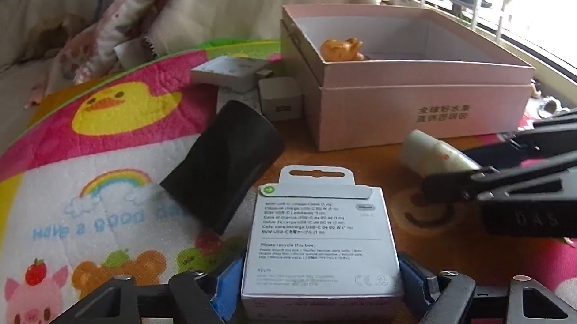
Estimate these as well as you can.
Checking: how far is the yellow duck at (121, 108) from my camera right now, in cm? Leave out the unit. 28.3
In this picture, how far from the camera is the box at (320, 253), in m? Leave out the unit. 0.128
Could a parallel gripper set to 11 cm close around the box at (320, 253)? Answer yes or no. Yes
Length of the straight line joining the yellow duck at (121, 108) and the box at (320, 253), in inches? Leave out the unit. 10.6
